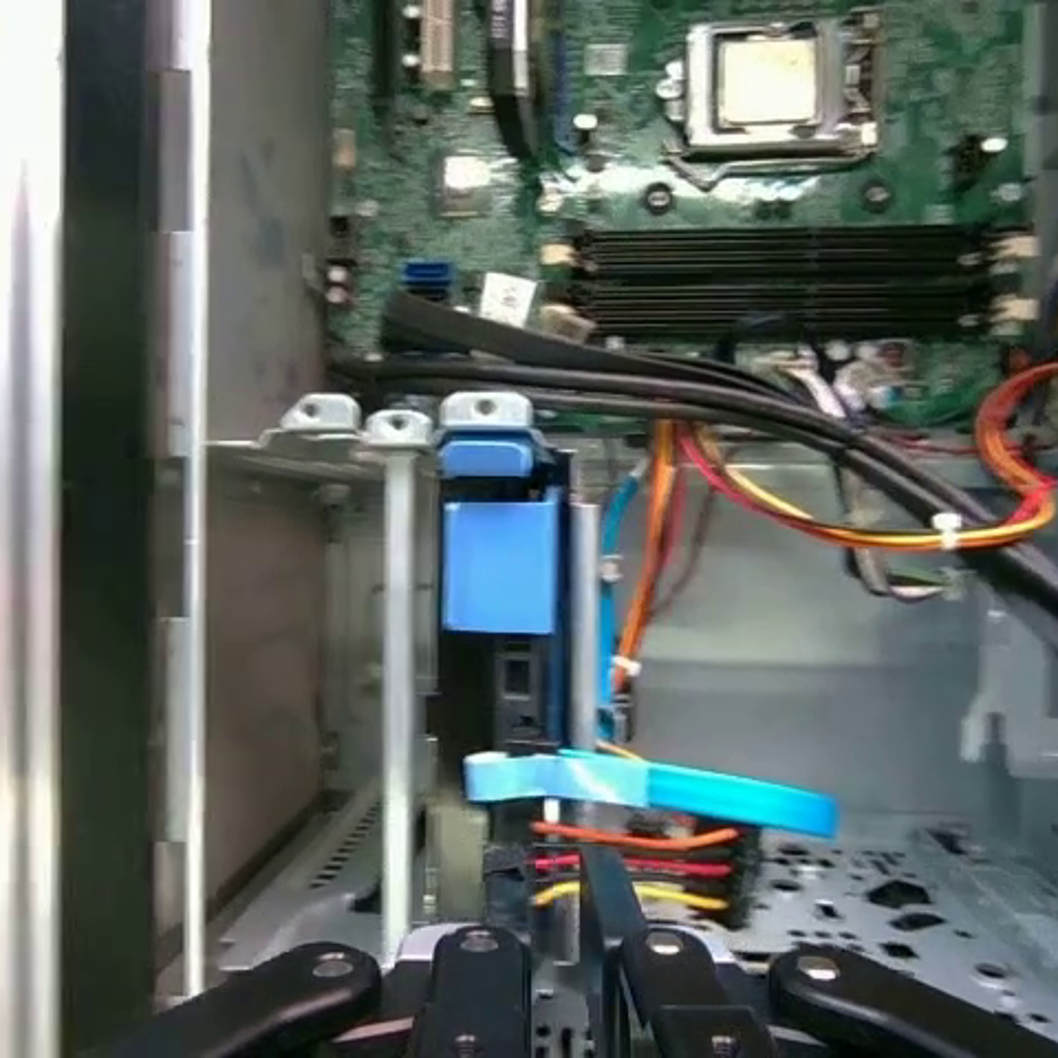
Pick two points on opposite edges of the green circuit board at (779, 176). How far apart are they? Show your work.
True size ≈ 24.2 cm
Edge pixels: (336, 176), (1023, 176)
Size in pixels = 1023 - 336 = 687 px
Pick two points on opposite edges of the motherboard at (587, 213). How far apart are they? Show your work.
True size ≈ 24.4 cm
Edge pixels: (333, 213), (1028, 213)
Size in pixels = 1028 - 333 = 695 px
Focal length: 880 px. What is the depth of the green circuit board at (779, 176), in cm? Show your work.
Depth = focal length · true size / size in pixels = 880 · 24.2 / 687 = 31.0 cm
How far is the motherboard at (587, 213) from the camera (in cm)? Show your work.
Depth = focal length · true size / size in pixels = 880 · 24.4 / 695 = 30.9 cm
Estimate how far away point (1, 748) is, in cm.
35.4
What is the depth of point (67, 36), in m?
0.17
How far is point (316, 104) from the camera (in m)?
0.31
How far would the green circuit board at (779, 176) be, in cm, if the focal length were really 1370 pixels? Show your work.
Depth = focal length · true size / size in pixels = 1370 · 24.2 / 687 = 48.3 cm
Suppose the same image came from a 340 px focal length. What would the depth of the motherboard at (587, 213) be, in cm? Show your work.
Depth = focal length · true size / size in pixels = 340 · 24.4 / 695 = 11.9 cm
